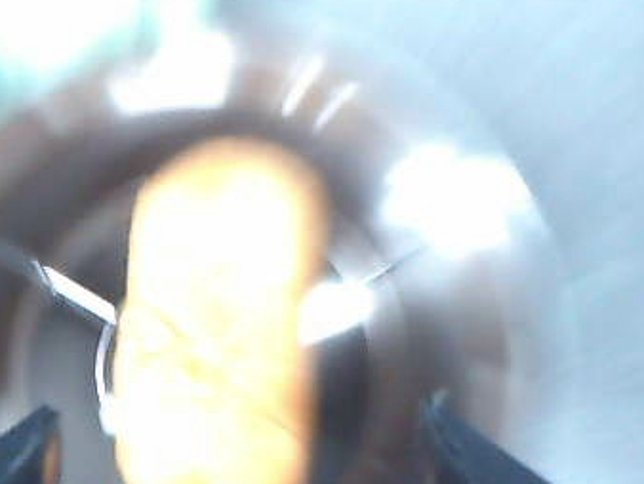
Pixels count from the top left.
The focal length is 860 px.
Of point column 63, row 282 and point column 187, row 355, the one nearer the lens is point column 187, row 355.
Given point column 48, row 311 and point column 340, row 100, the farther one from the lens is point column 48, row 311.
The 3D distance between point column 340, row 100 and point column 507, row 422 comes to 3.4 inches.
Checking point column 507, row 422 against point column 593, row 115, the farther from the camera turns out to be point column 593, row 115.
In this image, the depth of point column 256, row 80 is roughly 8.4 inches.
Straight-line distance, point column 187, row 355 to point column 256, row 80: 2.8 inches.
